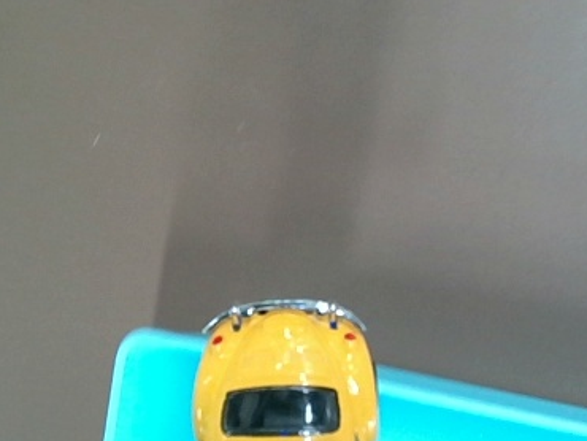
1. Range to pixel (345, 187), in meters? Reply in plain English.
Maybe 0.367 meters.
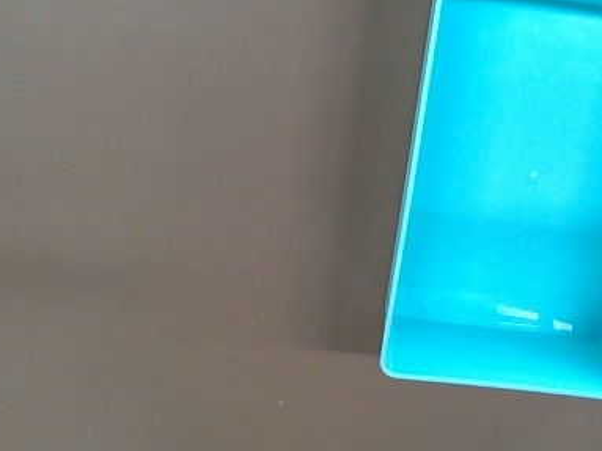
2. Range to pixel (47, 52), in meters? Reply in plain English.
Maybe 0.537 meters.
